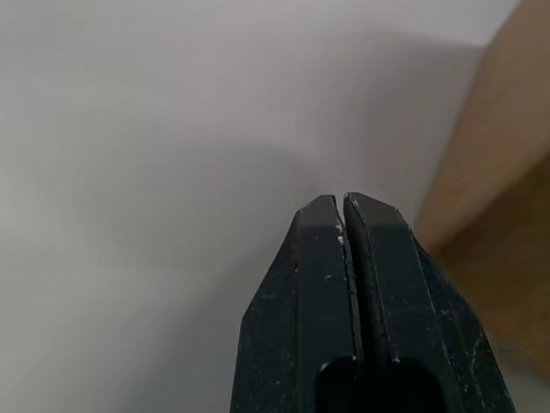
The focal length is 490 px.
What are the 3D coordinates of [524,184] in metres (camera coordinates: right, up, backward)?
(0.034, 0.003, -0.065)

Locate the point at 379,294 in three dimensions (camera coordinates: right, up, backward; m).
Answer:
(0.014, -0.011, -0.064)

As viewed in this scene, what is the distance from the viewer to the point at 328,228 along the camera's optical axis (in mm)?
75

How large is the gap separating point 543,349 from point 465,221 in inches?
1.39

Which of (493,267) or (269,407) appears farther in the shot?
(493,267)

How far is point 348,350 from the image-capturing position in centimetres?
5.9

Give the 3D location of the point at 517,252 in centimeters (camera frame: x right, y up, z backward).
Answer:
(3.7, -0.7, -7.4)

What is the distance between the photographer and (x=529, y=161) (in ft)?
0.211

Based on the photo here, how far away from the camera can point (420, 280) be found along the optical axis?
0.065 m

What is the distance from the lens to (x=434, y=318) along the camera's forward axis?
0.201 feet

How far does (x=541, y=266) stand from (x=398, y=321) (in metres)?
0.029

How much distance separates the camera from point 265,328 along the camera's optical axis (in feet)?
0.211

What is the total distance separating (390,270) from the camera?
0.218ft

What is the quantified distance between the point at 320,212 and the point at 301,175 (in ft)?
0.116

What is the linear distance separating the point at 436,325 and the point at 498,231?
0.072 feet

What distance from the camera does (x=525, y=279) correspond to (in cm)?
7.8

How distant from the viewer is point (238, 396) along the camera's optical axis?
58 millimetres
